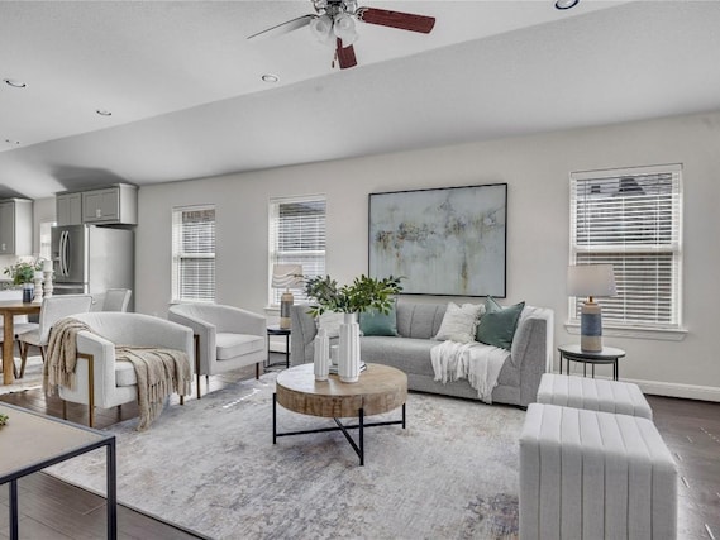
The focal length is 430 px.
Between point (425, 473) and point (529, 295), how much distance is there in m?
2.53

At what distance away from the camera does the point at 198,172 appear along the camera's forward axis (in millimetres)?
6330

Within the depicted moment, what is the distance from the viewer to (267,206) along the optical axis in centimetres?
596

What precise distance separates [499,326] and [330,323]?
169 cm

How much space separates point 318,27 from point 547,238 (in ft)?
10.1

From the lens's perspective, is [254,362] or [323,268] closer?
[254,362]

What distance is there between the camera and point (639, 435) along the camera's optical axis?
1728mm

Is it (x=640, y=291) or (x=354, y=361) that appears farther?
(x=640, y=291)

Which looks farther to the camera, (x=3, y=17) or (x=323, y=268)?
(x=323, y=268)

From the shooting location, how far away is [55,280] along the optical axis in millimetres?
6981

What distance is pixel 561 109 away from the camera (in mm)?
3913

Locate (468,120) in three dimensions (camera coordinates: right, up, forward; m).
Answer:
(1.08, 1.48, 4.29)

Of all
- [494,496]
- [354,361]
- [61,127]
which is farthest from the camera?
[61,127]

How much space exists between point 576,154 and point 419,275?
1.97m

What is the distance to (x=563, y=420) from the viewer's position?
6.15 ft

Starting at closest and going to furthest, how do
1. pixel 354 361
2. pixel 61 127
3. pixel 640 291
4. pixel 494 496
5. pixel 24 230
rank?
pixel 494 496, pixel 354 361, pixel 640 291, pixel 61 127, pixel 24 230

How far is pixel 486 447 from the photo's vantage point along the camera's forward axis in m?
2.79

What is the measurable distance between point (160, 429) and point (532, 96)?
403 centimetres

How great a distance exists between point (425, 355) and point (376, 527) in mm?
2080

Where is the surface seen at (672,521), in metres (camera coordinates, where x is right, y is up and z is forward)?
(1.09, -0.88, 1.50)

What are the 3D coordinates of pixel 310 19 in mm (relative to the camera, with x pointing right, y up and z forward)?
(-256, 1301, 2255)

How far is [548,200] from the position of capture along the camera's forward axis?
169 inches

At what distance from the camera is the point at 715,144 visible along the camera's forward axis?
3.65 meters
